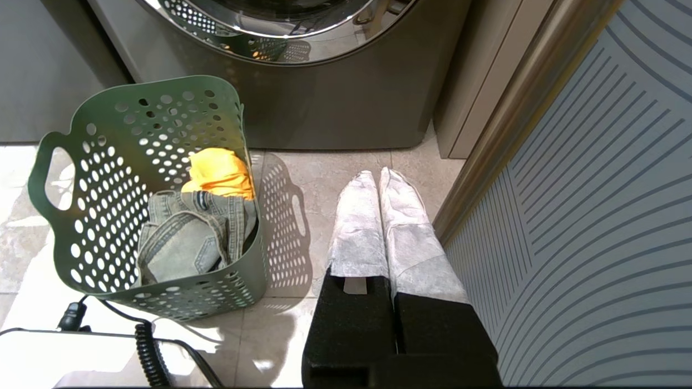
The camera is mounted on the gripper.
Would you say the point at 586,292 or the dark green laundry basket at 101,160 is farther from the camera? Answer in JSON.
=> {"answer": "dark green laundry basket at 101,160"}
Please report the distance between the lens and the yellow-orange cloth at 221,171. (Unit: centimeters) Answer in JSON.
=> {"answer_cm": 75.4}
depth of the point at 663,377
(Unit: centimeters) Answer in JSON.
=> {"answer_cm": 21.4}
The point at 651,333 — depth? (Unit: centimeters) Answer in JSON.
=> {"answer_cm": 22.2}
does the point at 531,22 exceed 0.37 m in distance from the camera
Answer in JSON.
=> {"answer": true}
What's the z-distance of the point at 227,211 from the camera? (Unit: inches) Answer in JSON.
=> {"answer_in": 28.3}
